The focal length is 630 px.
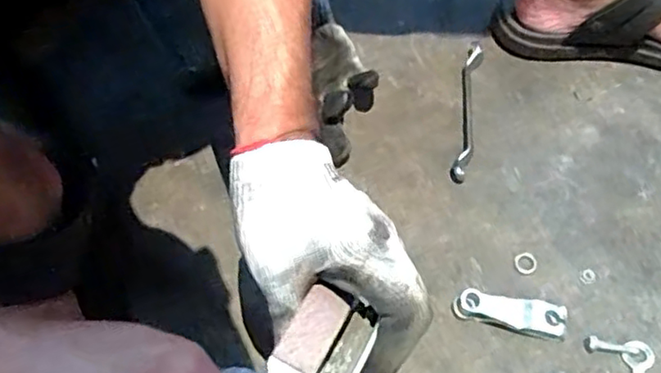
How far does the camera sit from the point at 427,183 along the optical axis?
22.43 inches

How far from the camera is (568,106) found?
2.035 ft

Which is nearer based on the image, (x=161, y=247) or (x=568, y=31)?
(x=161, y=247)

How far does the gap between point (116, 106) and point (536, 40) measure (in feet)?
1.38

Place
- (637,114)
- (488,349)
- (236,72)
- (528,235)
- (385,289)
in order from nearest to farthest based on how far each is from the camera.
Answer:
(385,289) < (236,72) < (488,349) < (528,235) < (637,114)

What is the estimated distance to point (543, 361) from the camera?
487 mm

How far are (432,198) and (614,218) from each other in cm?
16.3

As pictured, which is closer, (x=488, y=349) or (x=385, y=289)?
(x=385, y=289)

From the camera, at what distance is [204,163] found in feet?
1.90

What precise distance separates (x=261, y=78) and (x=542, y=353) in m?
0.32

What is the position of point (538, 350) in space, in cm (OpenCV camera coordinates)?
(16.4, 12.9, 49.3)

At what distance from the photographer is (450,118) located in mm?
611

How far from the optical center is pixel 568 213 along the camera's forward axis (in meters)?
0.56

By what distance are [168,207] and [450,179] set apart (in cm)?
25.1

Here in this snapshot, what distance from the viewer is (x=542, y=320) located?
1.602 feet

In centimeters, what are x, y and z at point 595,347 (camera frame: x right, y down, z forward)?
(20.9, 12.6, 49.0)

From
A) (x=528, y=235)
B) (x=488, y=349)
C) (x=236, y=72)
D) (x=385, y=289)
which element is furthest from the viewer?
(x=528, y=235)

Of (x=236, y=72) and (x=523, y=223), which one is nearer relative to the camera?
(x=236, y=72)

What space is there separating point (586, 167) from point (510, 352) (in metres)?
0.20

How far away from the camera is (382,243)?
32.6 cm

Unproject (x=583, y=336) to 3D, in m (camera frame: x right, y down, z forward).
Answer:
(0.202, 0.119, 0.497)

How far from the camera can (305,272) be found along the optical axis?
33.8 cm

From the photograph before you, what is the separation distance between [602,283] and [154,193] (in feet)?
1.28
